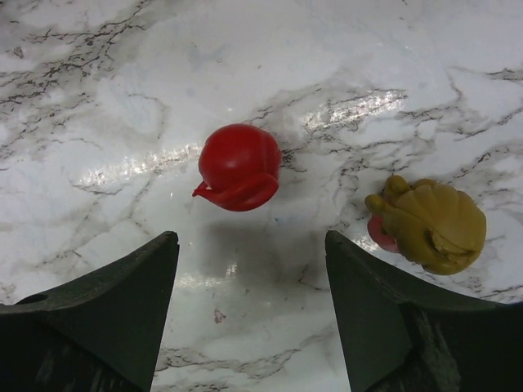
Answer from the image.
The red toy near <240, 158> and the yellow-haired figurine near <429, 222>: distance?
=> 74 mm
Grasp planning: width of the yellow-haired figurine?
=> 46 mm
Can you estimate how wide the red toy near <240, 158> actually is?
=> 33 mm
